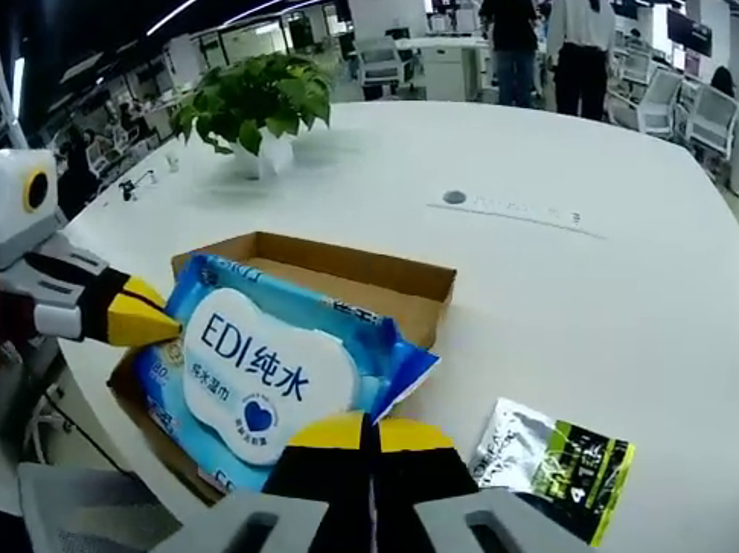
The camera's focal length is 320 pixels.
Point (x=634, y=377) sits 25.0 centimetres from the camera.
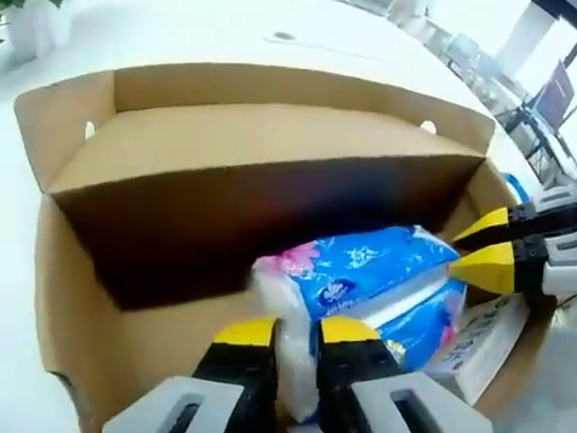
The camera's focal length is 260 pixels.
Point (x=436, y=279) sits 13.5 centimetres from the camera.
